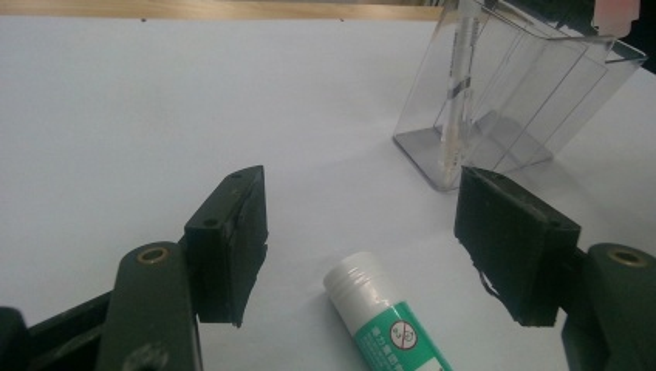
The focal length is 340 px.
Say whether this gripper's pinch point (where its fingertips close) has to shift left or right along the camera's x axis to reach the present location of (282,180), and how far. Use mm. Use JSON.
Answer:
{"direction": "left", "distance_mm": 37}

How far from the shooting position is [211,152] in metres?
0.201

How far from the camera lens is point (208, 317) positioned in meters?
0.067

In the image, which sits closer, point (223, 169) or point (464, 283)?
point (464, 283)

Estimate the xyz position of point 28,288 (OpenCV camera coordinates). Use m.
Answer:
(-0.117, 0.040, 0.131)

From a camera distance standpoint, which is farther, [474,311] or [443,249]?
[443,249]

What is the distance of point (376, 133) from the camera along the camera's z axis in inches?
9.67

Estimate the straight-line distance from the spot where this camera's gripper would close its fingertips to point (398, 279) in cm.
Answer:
7.4

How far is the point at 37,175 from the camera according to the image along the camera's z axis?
0.547ft

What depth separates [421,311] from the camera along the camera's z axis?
0.511 ft

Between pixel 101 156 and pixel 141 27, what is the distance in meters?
0.166

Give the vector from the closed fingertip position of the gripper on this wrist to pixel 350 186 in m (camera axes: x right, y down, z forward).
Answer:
(0.004, -0.002, 0.092)

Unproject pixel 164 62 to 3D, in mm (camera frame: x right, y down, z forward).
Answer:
(-126, -95, 258)

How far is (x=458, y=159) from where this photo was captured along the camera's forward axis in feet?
0.655

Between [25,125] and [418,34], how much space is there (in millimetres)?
378

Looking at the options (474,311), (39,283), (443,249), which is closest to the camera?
(39,283)

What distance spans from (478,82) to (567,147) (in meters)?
0.168

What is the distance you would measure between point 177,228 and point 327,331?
0.086 meters

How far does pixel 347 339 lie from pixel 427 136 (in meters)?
0.134

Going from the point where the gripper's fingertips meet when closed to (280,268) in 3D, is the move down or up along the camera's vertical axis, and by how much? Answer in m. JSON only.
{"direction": "down", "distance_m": 0.037}

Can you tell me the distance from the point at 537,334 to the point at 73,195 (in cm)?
23.4

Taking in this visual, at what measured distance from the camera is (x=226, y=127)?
0.219 m

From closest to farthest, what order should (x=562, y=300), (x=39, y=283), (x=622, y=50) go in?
1. (x=562, y=300)
2. (x=39, y=283)
3. (x=622, y=50)

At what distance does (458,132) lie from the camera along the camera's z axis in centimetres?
19.3

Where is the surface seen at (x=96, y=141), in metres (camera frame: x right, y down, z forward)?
(-0.132, -0.025, 0.190)

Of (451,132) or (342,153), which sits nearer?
(451,132)

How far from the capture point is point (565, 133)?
23.4 cm
